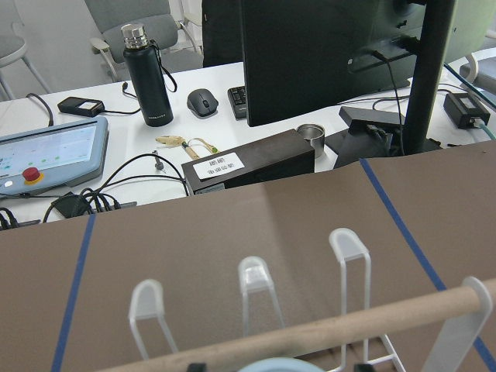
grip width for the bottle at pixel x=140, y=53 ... 69mm.
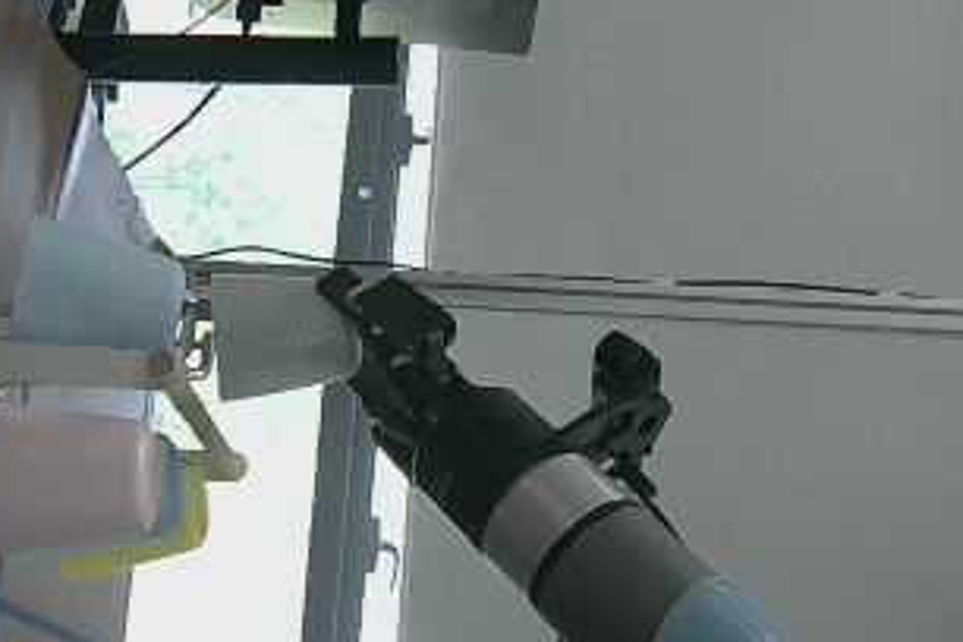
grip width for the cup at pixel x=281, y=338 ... 71mm.
